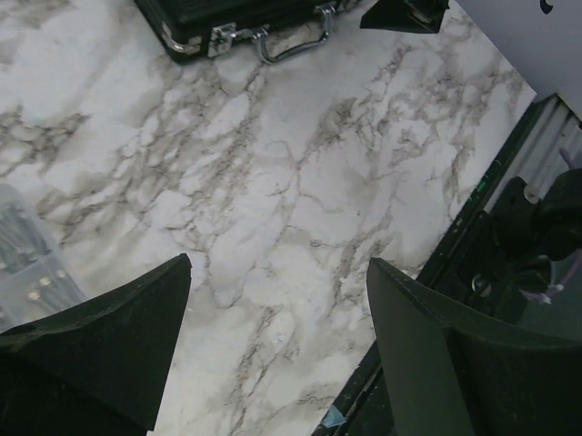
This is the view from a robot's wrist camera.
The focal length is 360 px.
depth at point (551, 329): 489 mm
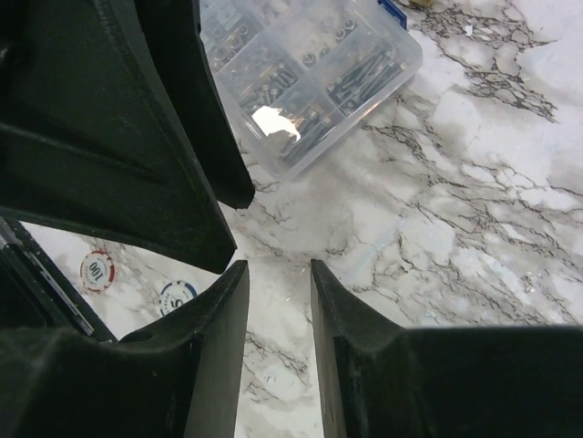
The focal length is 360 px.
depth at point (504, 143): 257 mm
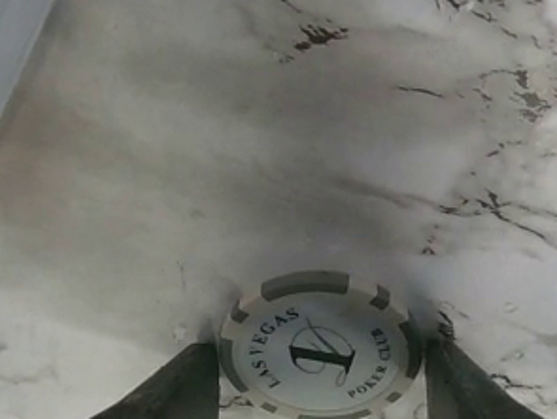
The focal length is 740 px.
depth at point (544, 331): 140 mm
